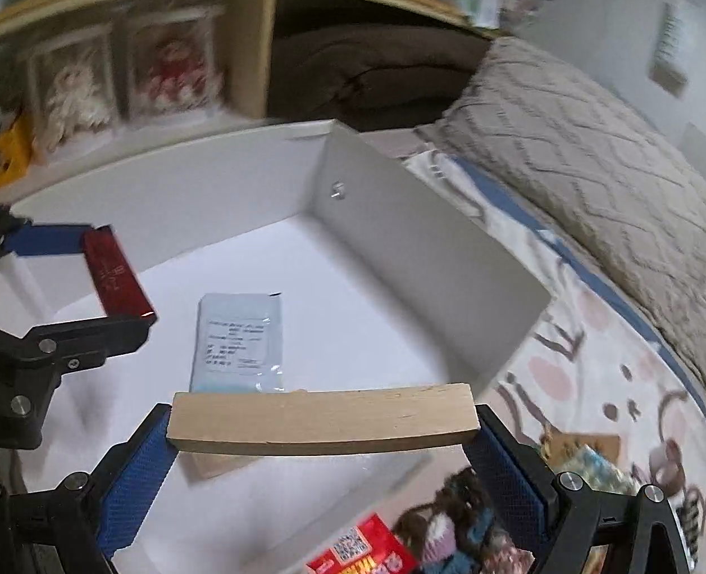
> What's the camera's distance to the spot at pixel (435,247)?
28.5 centimeters
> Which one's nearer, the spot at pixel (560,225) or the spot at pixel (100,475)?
The spot at pixel (100,475)
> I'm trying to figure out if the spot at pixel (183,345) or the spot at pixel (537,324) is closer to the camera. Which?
The spot at pixel (537,324)
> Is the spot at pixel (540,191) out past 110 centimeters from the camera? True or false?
False
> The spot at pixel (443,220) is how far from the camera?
27.1 centimeters
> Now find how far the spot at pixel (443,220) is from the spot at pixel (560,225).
45.1 centimeters
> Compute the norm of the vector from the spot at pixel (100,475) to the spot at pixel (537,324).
22.6 centimeters
